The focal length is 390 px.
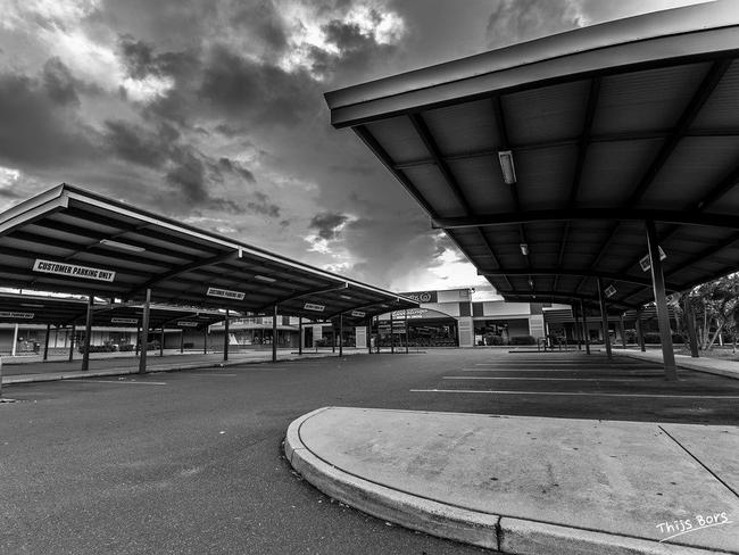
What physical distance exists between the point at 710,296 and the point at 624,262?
12891mm

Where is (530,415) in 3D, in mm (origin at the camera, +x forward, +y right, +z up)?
(6562, 2694, -2313)

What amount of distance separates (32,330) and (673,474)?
69.6 metres

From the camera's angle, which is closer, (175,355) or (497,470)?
(497,470)

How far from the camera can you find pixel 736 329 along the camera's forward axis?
24719 millimetres

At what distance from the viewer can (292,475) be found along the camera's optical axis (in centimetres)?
411

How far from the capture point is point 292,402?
893 centimetres

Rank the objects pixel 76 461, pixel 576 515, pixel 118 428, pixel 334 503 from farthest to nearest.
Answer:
1. pixel 118 428
2. pixel 76 461
3. pixel 334 503
4. pixel 576 515

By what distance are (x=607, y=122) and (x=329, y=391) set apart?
872 cm

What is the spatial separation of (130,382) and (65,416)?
22.2 ft

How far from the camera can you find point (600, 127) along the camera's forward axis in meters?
7.21

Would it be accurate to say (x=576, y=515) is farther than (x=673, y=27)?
No

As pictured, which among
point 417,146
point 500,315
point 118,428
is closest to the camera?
point 118,428

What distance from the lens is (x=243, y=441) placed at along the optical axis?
5.47 metres

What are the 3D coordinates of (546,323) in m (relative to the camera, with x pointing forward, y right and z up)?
(50.81, 22.92, -5.97)

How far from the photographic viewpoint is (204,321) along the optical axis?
40.6 m

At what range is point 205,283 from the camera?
2158 cm

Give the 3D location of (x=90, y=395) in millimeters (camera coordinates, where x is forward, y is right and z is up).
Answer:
(10672, -7600, -3204)

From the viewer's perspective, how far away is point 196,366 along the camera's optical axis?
2062 cm

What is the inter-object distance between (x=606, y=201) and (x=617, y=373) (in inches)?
264

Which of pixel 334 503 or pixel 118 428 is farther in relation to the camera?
pixel 118 428

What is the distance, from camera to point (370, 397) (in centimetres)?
941

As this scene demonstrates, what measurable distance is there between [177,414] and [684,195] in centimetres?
1247
